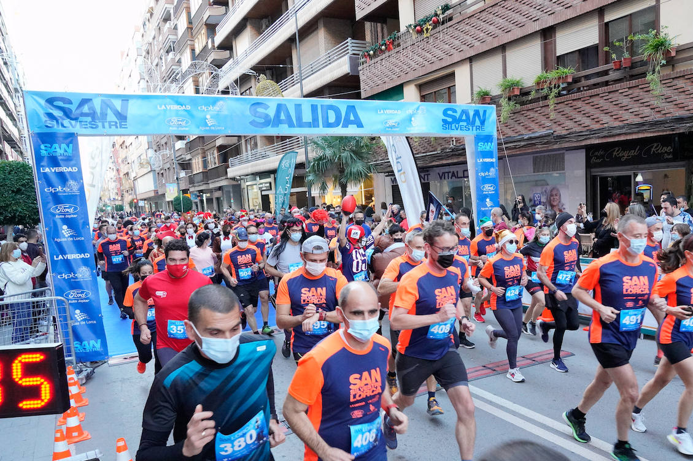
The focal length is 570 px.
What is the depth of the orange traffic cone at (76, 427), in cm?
616.0
